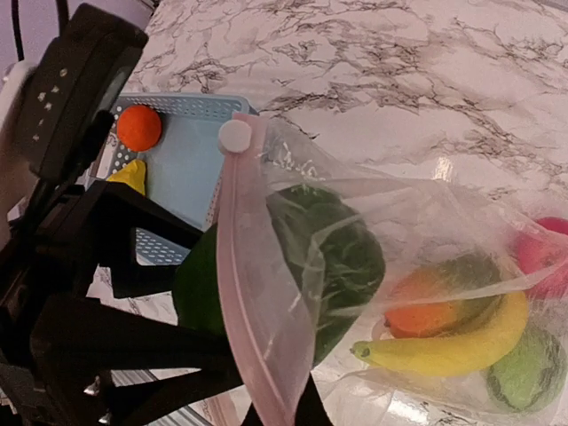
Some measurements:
The spot at (451, 75) to the spot at (386, 220), how far in centimetres?
Answer:
Approximately 18.6 cm
What is the depth value of the spot at (386, 220) in centimetres?
Answer:
Approximately 28.0 cm
What's the distance from my viewpoint to the spot at (272, 65) in centimetres?
Answer:
Approximately 39.8 cm
What's the range from the camera to the spot at (451, 75) in centimetres?
Answer:
Approximately 28.5 cm
Judging by depth only, is the spot at (115, 267) nearer to the viewer than the spot at (404, 85)? Write 1 for yes and 0 for no.
Answer:
1
